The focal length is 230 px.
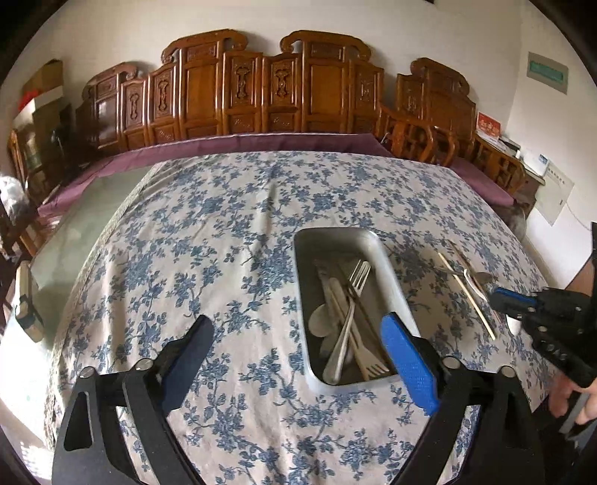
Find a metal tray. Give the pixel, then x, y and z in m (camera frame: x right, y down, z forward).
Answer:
[380, 264], at (0.114, 0.015, 0.303)

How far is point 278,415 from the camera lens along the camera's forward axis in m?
0.196

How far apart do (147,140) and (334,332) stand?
1.490m

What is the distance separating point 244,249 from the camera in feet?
1.177

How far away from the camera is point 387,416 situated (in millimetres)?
193

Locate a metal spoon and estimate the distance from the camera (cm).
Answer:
[481,278], 33.5 cm

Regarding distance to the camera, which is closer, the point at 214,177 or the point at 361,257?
the point at 361,257

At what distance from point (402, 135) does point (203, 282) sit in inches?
42.47

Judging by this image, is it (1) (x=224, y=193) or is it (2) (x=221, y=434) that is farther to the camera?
(1) (x=224, y=193)

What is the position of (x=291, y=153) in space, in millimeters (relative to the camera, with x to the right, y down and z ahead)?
(-19, -302, 642)

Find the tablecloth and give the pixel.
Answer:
(224, 231)

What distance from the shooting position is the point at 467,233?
0.430m

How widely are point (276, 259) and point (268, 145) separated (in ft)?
2.681

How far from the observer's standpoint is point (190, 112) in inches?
40.55

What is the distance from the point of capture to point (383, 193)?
512mm

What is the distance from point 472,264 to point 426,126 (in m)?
0.675

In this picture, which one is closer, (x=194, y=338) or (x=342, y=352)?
(x=194, y=338)

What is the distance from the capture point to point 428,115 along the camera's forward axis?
1120 mm

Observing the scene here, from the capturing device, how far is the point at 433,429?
4.2 cm

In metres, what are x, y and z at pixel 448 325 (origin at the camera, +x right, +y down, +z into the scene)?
(0.221, 0.105, 0.273)
